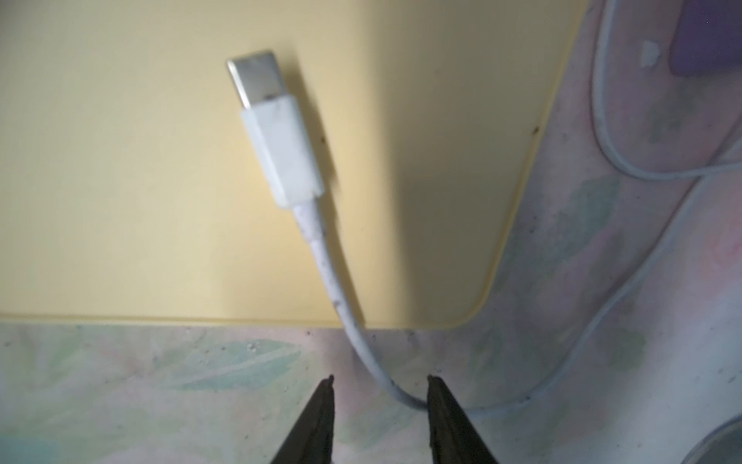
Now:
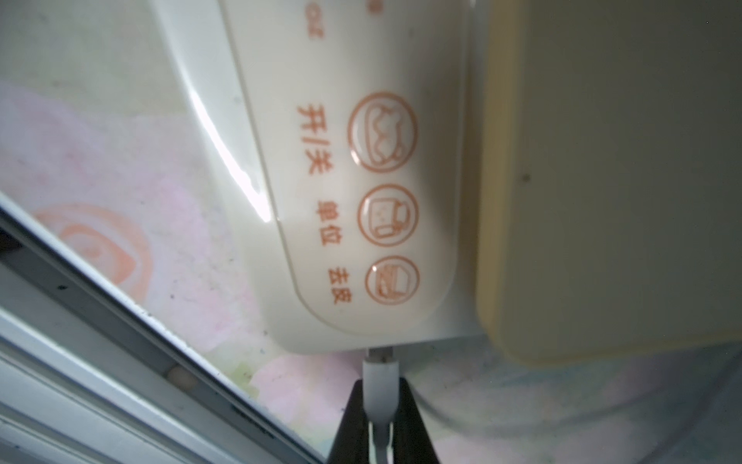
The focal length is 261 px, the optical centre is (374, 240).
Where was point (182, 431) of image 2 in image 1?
out of view
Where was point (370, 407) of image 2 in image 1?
moved
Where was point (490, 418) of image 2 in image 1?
[178, 426]
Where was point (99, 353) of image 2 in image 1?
out of view
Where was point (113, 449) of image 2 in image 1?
out of view
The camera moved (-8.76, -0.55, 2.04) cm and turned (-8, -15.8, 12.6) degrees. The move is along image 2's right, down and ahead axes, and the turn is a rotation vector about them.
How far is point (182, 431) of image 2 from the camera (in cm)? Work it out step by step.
In image 1: out of view, so can't triangulate
Depth by eye ≈ 11.0 cm
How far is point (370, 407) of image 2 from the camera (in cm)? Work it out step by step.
In image 1: it moved, so can't triangulate
Depth by eye ≈ 7.9 cm
